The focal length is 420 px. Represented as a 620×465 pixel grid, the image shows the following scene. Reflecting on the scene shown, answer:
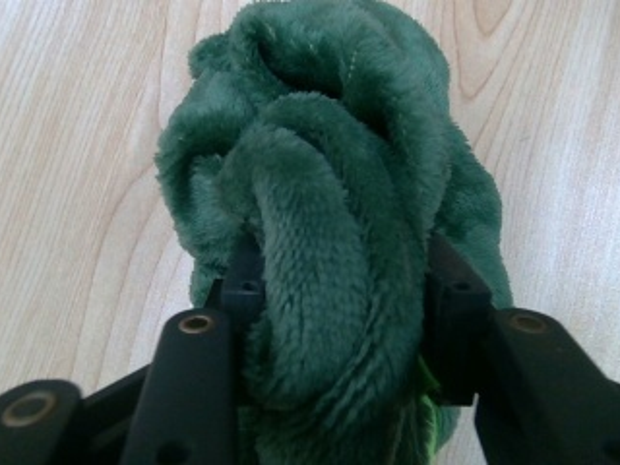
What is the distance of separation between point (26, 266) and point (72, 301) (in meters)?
0.025

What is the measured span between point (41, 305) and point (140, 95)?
0.313 feet

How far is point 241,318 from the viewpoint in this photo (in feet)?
0.239

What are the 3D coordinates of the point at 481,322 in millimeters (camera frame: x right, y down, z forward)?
(29, 15, 73)

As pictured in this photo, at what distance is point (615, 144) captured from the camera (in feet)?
0.548

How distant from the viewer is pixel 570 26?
0.172m

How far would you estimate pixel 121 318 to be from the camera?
0.165 m

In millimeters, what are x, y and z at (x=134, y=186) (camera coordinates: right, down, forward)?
(-72, -19, 170)

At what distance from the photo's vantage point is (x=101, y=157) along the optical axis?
0.171m

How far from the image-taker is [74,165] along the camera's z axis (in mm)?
171

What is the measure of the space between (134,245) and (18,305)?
0.054 m

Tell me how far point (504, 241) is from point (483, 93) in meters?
0.059

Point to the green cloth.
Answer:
[328, 194]

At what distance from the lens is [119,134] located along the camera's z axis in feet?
0.565

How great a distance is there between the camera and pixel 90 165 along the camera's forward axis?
171mm
